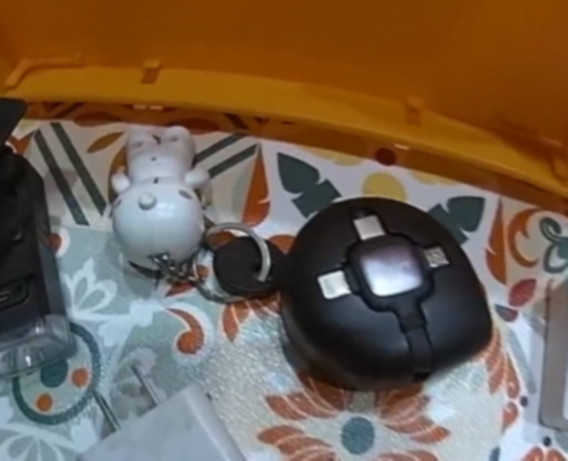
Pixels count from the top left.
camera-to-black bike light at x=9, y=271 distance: 0.123 m
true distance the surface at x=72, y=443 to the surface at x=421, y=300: 0.104 m
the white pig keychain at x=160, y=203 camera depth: 0.127 m
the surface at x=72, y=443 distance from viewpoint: 0.119 m
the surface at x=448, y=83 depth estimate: 0.156 m
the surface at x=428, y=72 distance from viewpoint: 0.154 m
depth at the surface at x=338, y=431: 0.126 m
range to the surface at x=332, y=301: 0.120 m
